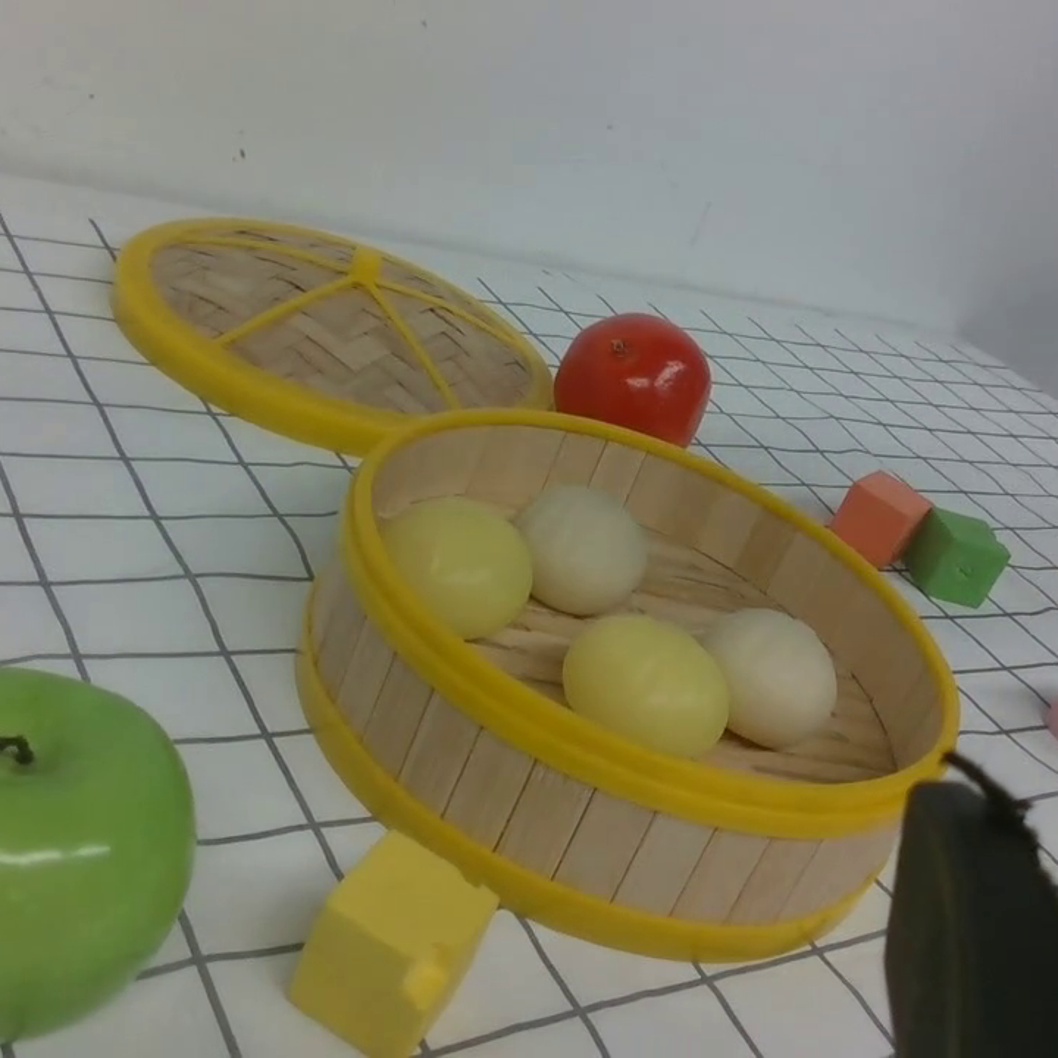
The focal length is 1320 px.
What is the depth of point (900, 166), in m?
1.009
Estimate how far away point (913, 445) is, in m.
0.873
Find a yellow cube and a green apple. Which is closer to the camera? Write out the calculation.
Yellow cube: pixel (396, 935), depth ≈ 31.7 cm
Green apple: pixel (3, 817), depth ≈ 26.5 cm
Compare the depths: 26.5 < 31.7
Answer: green apple
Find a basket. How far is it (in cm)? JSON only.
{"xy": [703, 857], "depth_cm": 37.0}
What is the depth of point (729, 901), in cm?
38.3
